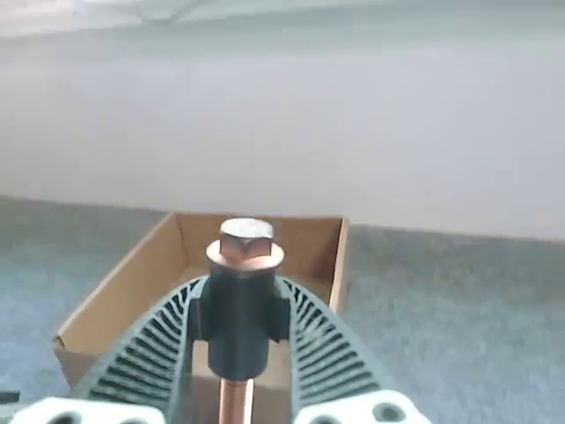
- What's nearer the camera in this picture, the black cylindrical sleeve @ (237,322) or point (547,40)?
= black cylindrical sleeve @ (237,322)
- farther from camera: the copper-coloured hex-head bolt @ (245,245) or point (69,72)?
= point (69,72)
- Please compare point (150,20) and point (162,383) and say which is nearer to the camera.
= point (162,383)
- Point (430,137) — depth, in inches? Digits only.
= 16.6
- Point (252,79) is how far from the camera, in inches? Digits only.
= 17.5
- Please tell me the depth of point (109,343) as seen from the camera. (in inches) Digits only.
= 12.8
